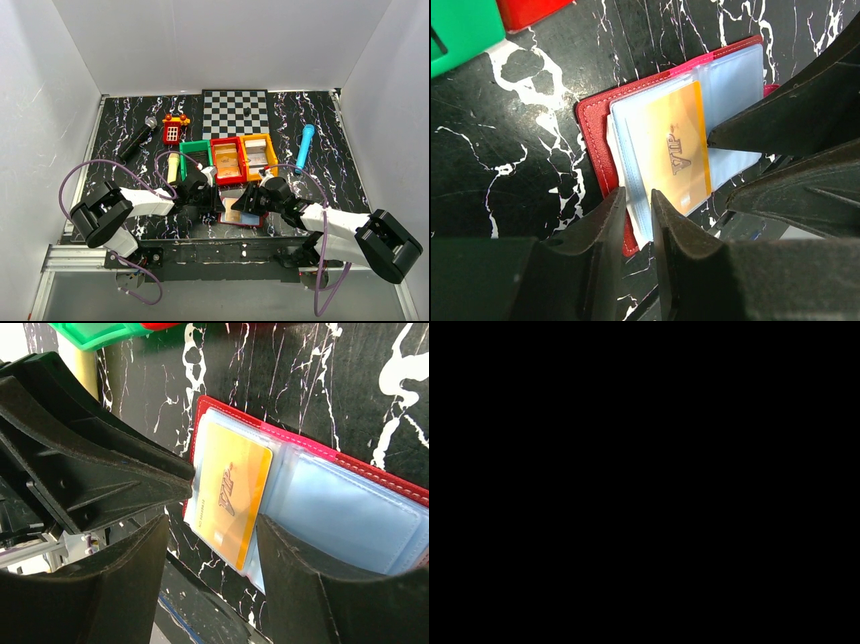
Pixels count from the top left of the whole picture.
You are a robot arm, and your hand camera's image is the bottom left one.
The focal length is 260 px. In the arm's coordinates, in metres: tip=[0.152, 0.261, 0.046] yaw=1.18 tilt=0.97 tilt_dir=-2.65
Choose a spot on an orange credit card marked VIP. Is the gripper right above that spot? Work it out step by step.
Orange credit card marked VIP: pixel (231, 487)
Going straight down, the gripper lands at: (237, 511)
Offset right in the image ≈ -0.006 m
Offset up in the image ≈ 0.014 m
Image right, in the arm's axes = (cos(yaw), sin(yaw)) = (cos(1.18), sin(1.18)) = (0.381, 0.925)
Image up, in the arm's axes = (-sin(yaw), cos(yaw)) = (-0.925, 0.381)
Move = offset right × image right + offset up × image up = -0.006 × (0.381, 0.925) + 0.014 × (-0.925, 0.381) = (-0.015, 0.000) m
Target = tip + move = (0.152, 0.261) + (-0.015, 0.000) = (0.137, 0.261) m
Length of the move = √((-0.015)² + 0.000²) = 0.015 m
Lined up (within 0.02 m)? 0.015 < 0.02, so yes
